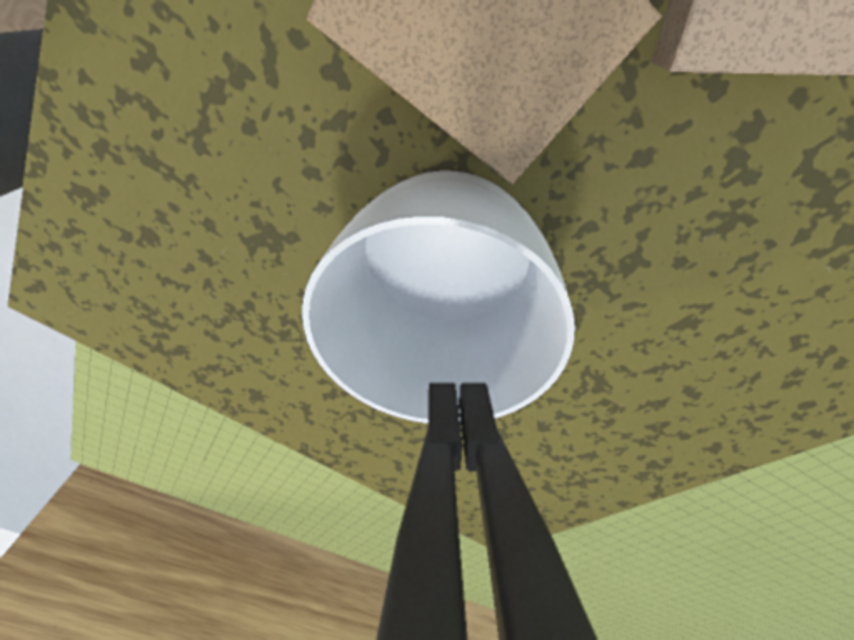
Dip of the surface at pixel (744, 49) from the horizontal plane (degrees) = 0
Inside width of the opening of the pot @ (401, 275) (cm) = 10.1
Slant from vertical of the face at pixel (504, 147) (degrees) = 90
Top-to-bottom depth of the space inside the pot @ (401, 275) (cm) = 6.5
